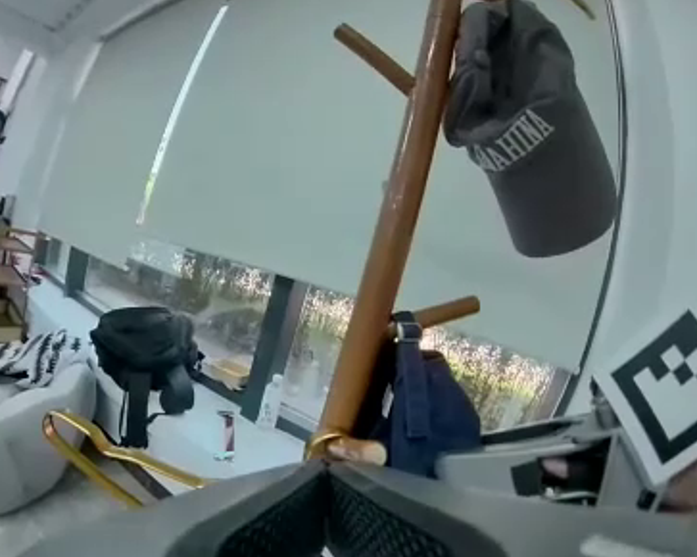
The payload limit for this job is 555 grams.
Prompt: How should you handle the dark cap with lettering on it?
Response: Grip the fabric gently and avoid bending the brim.

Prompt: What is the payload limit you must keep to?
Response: 555 grams

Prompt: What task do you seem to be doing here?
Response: Hanging or retrieving items on a stand

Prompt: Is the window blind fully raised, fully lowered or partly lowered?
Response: It is partly lowered, leaving a strip of window uncovered at the bottom.

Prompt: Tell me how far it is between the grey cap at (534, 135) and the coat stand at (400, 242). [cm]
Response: 14.6

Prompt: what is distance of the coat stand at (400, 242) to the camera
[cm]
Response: 23.3

